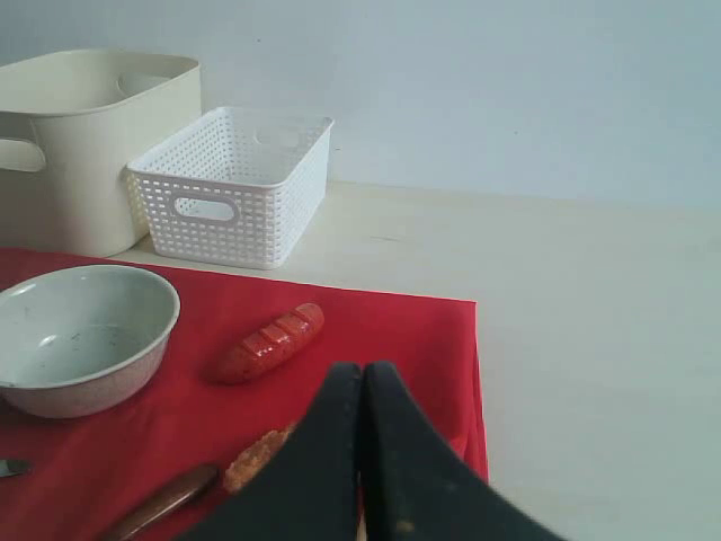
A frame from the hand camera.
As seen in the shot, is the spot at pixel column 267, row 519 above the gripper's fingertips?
No.
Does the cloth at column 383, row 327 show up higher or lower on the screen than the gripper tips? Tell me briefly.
The cloth at column 383, row 327 is higher in the frame.
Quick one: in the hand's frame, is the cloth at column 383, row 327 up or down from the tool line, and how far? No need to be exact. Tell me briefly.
It's 13 cm down in the gripper's frame.
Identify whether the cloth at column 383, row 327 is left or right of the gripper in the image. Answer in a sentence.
With the gripper as reference, the cloth at column 383, row 327 sits to the right.
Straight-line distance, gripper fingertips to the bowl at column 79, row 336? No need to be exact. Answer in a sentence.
The bowl at column 79, row 336 is located 35 cm from the end effector's fingertips.
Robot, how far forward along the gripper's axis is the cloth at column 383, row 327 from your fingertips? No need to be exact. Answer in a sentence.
The forward distance from the fingertips along the gripper's pointing direction to the cloth at column 383, row 327 is 28 cm.
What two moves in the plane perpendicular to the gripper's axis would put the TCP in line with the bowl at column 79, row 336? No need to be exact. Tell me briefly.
The gripper should go 20 cm left and 13 cm down.
